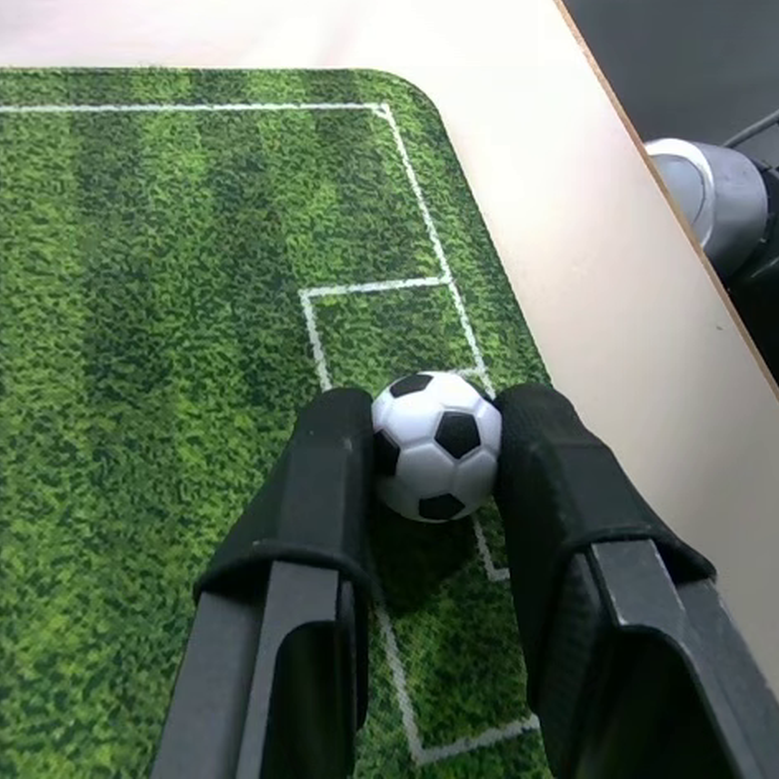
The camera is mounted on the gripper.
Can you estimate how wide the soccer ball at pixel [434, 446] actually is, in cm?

Approximately 1.6 centimeters.

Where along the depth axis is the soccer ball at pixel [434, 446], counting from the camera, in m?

Approximately 0.084 meters.

